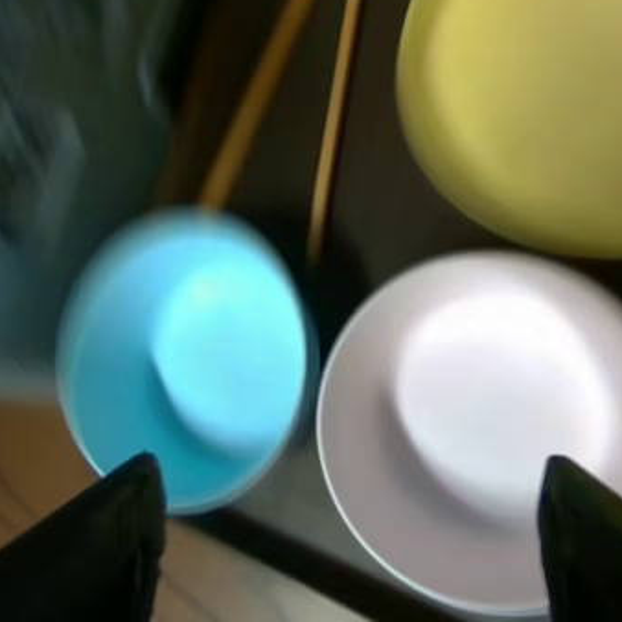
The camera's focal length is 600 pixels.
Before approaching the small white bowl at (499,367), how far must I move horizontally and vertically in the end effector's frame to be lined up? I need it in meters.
0.064 m right and 0.062 m down
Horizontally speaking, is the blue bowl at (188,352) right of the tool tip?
no
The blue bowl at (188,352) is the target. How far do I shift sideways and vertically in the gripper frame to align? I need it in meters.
0.080 m left and 0.084 m down
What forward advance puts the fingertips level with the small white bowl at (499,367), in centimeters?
14.2 cm
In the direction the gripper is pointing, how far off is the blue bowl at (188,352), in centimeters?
19.0 cm
